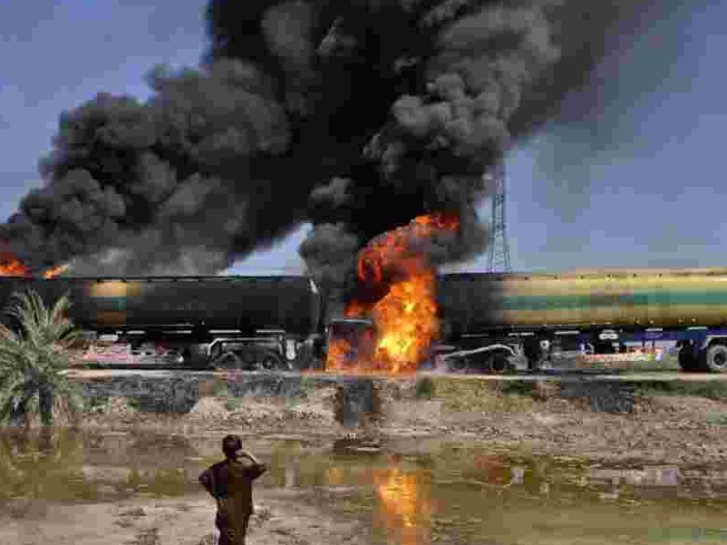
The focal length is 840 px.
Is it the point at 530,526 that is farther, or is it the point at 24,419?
the point at 24,419

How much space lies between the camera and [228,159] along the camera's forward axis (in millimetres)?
42453

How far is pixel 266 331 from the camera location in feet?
102

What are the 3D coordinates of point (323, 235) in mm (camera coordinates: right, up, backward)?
(-1702, 1568, -35274)

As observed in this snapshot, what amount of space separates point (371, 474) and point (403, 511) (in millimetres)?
3666

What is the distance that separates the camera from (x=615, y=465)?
18.6 meters

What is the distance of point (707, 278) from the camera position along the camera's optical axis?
31365 mm

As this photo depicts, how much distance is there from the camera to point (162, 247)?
42.8m

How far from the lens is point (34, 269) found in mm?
36602

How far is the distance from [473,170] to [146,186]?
15956 millimetres

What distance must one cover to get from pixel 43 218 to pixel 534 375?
22561mm

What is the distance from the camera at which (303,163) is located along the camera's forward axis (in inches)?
1793

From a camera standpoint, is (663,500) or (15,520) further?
(663,500)

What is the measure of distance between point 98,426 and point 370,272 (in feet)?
39.0

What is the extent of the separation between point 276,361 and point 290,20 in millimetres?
21305

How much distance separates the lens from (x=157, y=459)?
19.0m

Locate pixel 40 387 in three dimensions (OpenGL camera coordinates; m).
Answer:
(-8.49, -3.02, -22.03)

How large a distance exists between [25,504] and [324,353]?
18.4m

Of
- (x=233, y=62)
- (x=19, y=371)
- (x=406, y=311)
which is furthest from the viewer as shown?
(x=233, y=62)

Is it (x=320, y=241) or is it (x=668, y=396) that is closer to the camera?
(x=668, y=396)

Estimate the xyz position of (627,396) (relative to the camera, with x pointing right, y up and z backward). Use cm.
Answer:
(776, -364, -2476)

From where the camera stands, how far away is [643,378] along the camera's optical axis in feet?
85.3

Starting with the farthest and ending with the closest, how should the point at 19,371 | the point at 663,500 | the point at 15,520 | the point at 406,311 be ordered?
1. the point at 406,311
2. the point at 19,371
3. the point at 663,500
4. the point at 15,520
